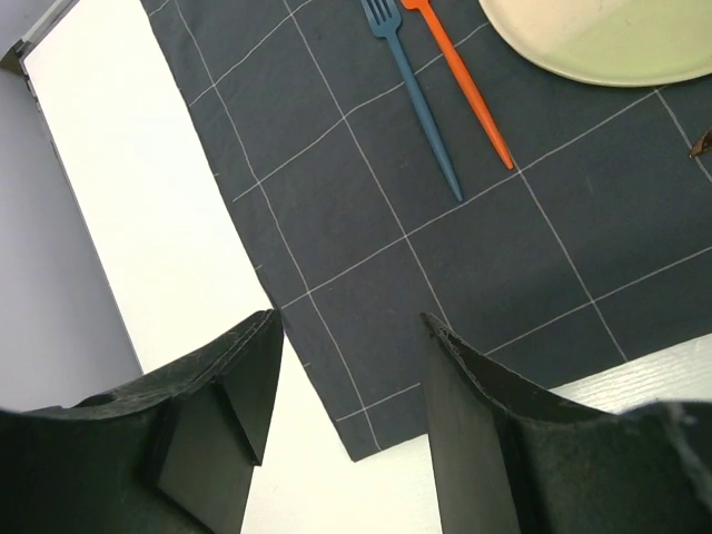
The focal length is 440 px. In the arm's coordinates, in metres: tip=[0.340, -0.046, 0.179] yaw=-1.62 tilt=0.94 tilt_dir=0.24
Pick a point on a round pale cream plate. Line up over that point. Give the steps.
Round pale cream plate: pixel (621, 43)
Going straight down, the gripper lands at: (442, 293)
Gap right in the picture ~ 0.107 m
Gap up in the picture ~ 0.151 m
Picture right, in the arm's axes = (cos(yaw), sin(yaw)) = (cos(-1.62), sin(-1.62)) = (-0.049, -0.999)
Picture up, in the arm's axes = (-sin(yaw), cos(yaw)) = (0.999, -0.049)
Move = gap right * picture right + gap up * picture up = 0.107 * (-0.049, -0.999) + 0.151 * (0.999, -0.049) = (0.146, -0.114) m
New position = tip + move = (0.340, -0.046) + (0.146, -0.114) = (0.486, -0.160) m
Distance to move = sqrt(0.146**2 + (-0.114)**2) = 0.185 m
Lined up already (within 0.02 m)? 0.185 >= 0.02, so no
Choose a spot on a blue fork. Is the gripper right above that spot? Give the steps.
Blue fork: pixel (379, 17)
Going straight down, the gripper lands at: (442, 293)
Gap right in the picture ~ -0.046 m
Gap up in the picture ~ 0.198 m
Picture right, in the arm's axes = (cos(yaw), sin(yaw)) = (cos(-1.62), sin(-1.62)) = (-0.049, -0.999)
Picture up, in the arm's axes = (-sin(yaw), cos(yaw)) = (0.999, -0.049)
Move = gap right * picture right + gap up * picture up = -0.046 * (-0.049, -0.999) + 0.198 * (0.999, -0.049) = (0.200, 0.036) m
New position = tip + move = (0.340, -0.046) + (0.200, 0.036) = (0.540, -0.010) m
Distance to move = sqrt(0.200**2 + 0.036**2) = 0.203 m
Lined up (within 0.02 m)? 0.203 >= 0.02, so no
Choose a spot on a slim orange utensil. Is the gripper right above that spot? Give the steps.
Slim orange utensil: pixel (438, 32)
Going straight down, the gripper lands at: (442, 293)
Gap right in the picture ~ -0.003 m
Gap up in the picture ~ 0.178 m
Picture right, in the arm's axes = (cos(yaw), sin(yaw)) = (cos(-1.62), sin(-1.62)) = (-0.049, -0.999)
Picture up, in the arm's axes = (-sin(yaw), cos(yaw)) = (0.999, -0.049)
Move = gap right * picture right + gap up * picture up = -0.003 * (-0.049, -0.999) + 0.178 * (0.999, -0.049) = (0.178, -0.006) m
New position = tip + move = (0.340, -0.046) + (0.178, -0.006) = (0.518, -0.052) m
Distance to move = sqrt(0.178**2 + (-0.006)**2) = 0.178 m
Lined up (within 0.02 m)? 0.178 >= 0.02, so no
